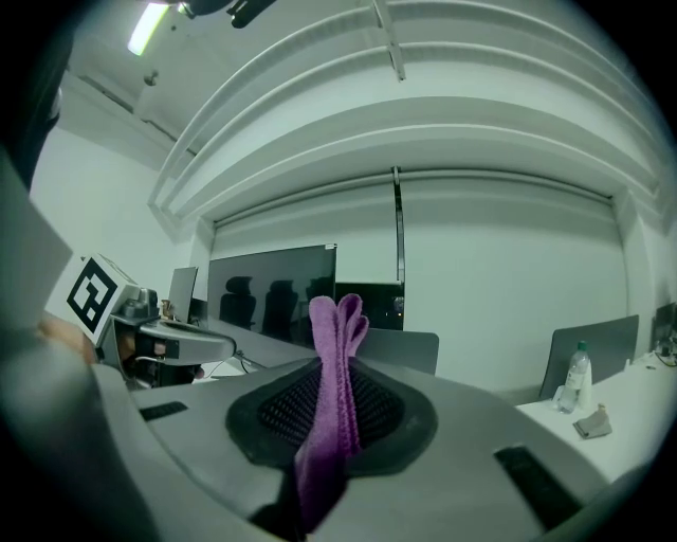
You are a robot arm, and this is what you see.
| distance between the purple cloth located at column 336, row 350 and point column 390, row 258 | 27.3 in. |
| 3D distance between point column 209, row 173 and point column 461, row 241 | 73.3 in. |
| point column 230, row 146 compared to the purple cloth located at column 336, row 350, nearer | The purple cloth located at column 336, row 350. |
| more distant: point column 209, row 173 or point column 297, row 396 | Point column 209, row 173. |
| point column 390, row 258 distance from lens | 29.0 in. |
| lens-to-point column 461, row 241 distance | 24.3 in. |
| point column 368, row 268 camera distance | 30.4 in. |
